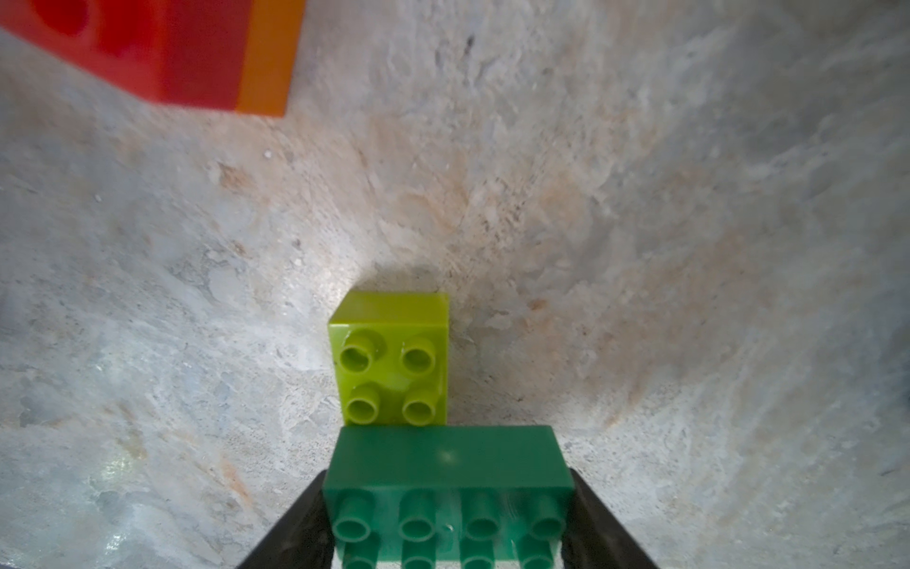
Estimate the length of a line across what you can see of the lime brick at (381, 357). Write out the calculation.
Actual span ≈ 2.9 cm
Edge pixels: (332, 357), (447, 359)
Span in the image = sqrt((447 - 332)^2 + (359 - 357)^2) = 115 px
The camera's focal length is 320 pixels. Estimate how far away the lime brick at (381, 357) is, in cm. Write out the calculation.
Depth = focal length * actual span / span in the image = 320 * 2.9 / 115 = 8.1 cm
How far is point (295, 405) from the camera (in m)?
0.121
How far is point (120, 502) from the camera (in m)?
0.150
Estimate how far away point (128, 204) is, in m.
0.093
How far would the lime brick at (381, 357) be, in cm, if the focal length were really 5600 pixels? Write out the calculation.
Depth = focal length * actual span / span in the image = 5600 * 2.9 / 115 = 141.2 cm
